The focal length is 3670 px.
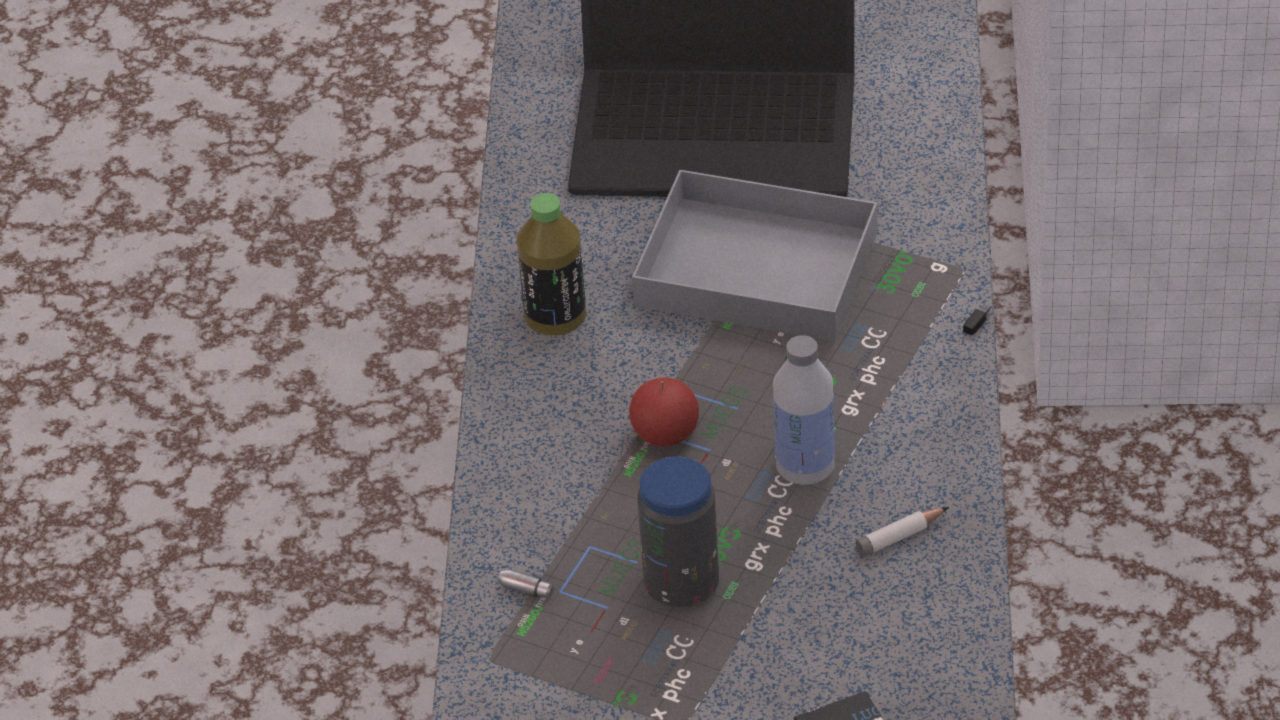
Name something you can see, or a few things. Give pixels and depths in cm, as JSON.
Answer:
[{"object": "plug", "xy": [525, 583], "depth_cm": 353.2}, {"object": "laptop", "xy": [714, 94], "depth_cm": 404.5}]

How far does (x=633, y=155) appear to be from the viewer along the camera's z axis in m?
3.980

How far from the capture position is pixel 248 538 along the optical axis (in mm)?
4719

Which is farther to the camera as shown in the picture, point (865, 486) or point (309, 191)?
point (309, 191)

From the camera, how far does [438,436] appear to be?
15.858 ft

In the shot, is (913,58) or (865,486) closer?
(865,486)

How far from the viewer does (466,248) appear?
16.710 feet

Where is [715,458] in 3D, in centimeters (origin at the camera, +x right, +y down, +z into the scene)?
(7.5, 9.8, 366.2)

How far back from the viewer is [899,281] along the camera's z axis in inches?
150.89

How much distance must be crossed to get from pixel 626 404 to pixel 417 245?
142.4 cm

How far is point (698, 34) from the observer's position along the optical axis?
4.050m

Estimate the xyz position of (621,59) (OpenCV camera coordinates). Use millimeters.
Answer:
(-21, -334, 4076)

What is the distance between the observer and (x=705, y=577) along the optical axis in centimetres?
349.9

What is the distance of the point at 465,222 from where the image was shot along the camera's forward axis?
5.132 m

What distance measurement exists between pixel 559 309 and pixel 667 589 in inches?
15.81

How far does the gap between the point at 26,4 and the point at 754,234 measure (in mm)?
1988

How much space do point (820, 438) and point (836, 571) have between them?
13.6cm

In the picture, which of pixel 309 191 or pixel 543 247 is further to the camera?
pixel 309 191
